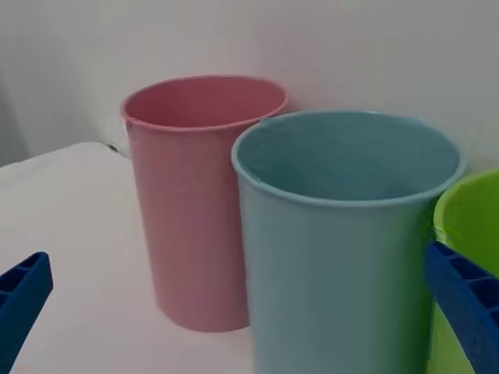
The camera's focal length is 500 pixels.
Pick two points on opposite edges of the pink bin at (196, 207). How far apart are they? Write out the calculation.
Physical size ~ 26.0 cm
Edges: (165, 315), (211, 76)
Size in the image = sqrt((211 - 165)**2 + (315 - 76)**2) = 243 px
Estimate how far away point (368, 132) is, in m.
0.428
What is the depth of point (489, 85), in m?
0.368
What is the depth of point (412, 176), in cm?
40.2
